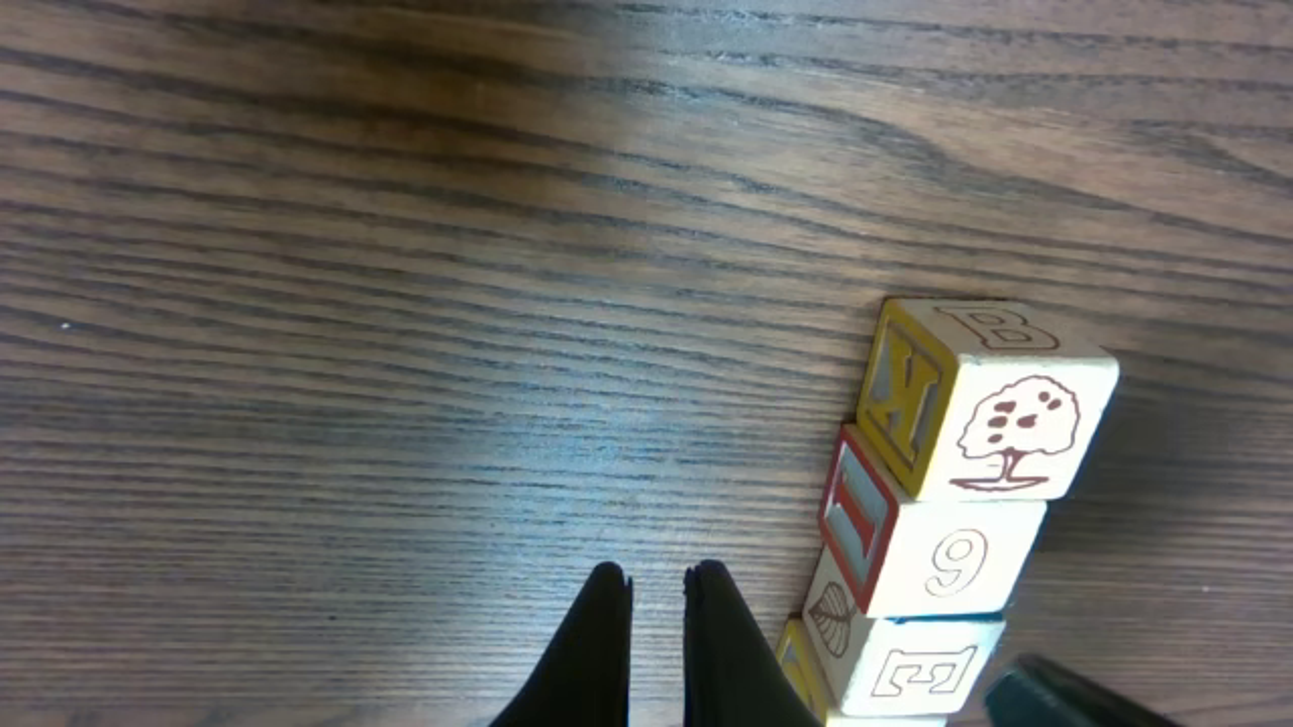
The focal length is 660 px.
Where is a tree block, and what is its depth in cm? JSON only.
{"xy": [984, 384], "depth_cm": 11.0}
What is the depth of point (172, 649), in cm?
15.4
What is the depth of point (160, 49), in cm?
10.0
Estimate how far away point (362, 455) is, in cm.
13.6
